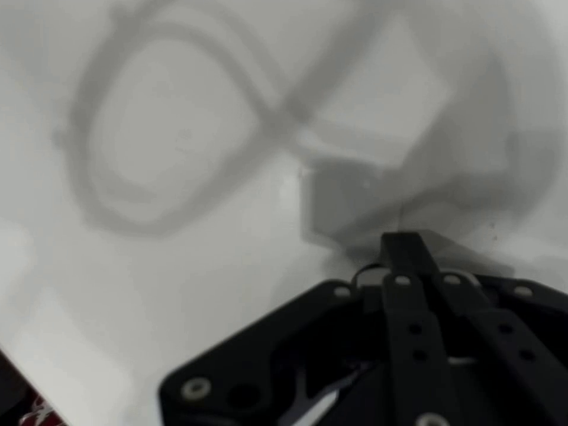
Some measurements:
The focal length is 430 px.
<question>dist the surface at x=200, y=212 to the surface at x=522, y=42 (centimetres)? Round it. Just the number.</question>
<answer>14</answer>
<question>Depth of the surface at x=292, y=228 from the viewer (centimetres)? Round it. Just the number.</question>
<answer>18</answer>
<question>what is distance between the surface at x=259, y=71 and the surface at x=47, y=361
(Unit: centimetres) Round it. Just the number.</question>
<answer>17</answer>
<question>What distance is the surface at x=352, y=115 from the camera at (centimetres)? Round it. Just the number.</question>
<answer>16</answer>
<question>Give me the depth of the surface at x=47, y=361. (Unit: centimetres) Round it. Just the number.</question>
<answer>22</answer>
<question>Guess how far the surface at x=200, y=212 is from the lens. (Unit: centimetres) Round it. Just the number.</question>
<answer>18</answer>
